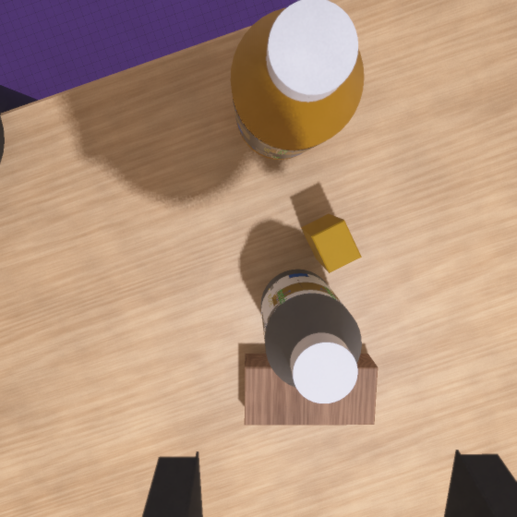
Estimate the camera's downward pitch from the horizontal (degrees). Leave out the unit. 80
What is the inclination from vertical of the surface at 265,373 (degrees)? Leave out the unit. 89
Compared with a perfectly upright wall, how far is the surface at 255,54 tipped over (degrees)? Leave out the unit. 28
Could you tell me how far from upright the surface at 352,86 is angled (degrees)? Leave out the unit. 28
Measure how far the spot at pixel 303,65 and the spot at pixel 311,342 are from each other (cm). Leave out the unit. 11.8
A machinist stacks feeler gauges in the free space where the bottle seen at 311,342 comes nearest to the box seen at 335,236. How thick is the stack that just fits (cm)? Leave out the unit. 1.0
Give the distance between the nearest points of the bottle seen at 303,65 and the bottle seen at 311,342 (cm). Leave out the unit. 7.6
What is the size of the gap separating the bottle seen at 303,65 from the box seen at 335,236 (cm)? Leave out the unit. 4.5
